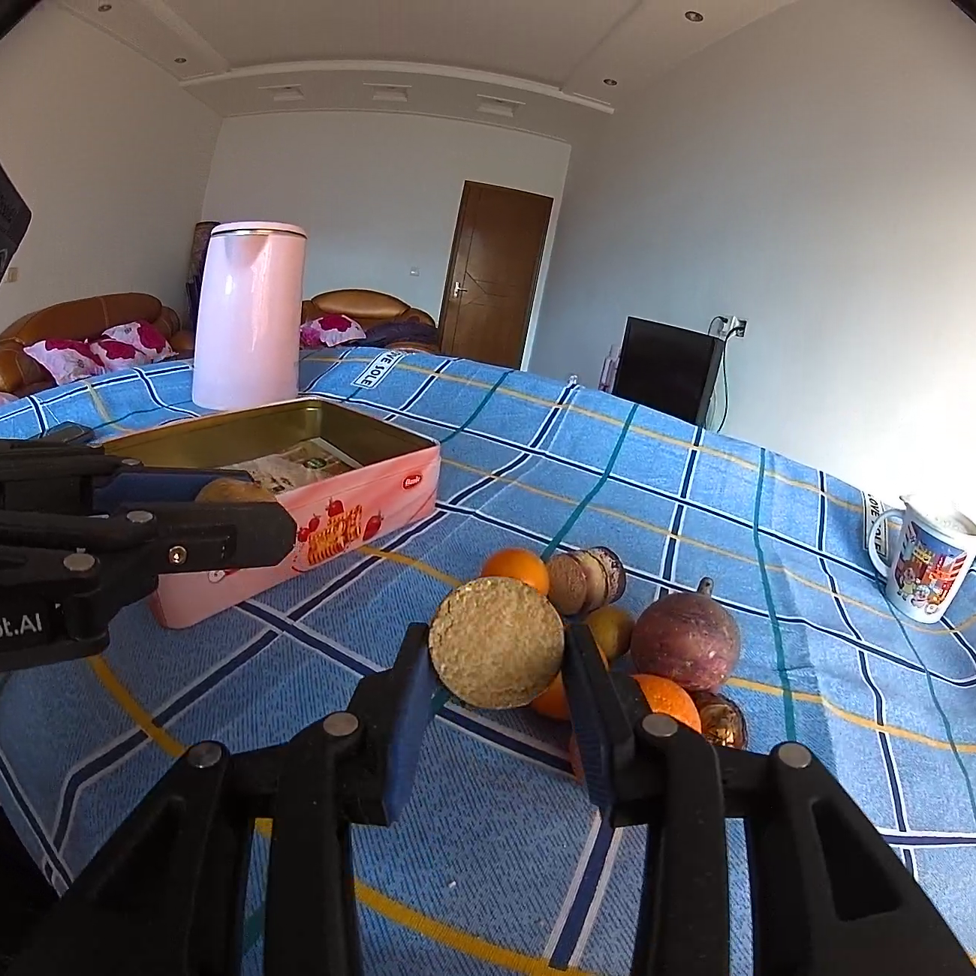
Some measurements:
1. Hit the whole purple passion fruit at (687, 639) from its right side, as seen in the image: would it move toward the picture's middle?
yes
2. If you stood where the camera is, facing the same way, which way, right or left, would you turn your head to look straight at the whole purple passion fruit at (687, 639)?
right
